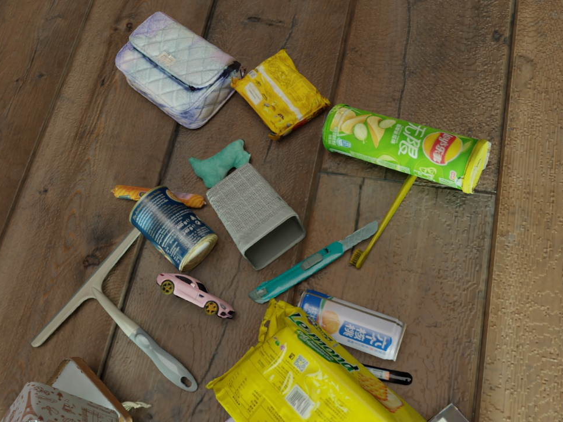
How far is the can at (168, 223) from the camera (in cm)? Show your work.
Edges: (140, 197), (204, 259)
True size across the view ≈ 12.7 cm
Apparent size = √((204 - 140)² + (259 - 197)²) = 89 px
Focal length ≈ 540 px
Depth = focal length · true size / apparent size = 540 · 12.7 / 89 = 77.1 cm
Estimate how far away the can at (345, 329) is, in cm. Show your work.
Edges: (297, 304), (402, 340)
True size across the view ≈ 14.1 cm
Apparent size = √((402 - 297)² + (340 - 304)²) = 111 px
Depth = focal length · true size / apparent size = 540 · 14.1 / 111 = 68.6 cm
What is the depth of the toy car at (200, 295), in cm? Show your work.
Edges: (157, 276), (235, 312)
True size across the view ≈ 12.0 cm
Apparent size = √((235 - 157)² + (312 - 276)²) = 86 px
Depth = focal length · true size / apparent size = 540 · 12.0 / 86 = 75.3 cm
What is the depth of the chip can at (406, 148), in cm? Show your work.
Edges: (322, 127), (484, 169)
True size across the view ≈ 22.9 cm
Apparent size = √((484 - 322)² + (169 - 127)²) = 167 px
Depth = focal length · true size / apparent size = 540 · 22.9 / 167 = 74.0 cm
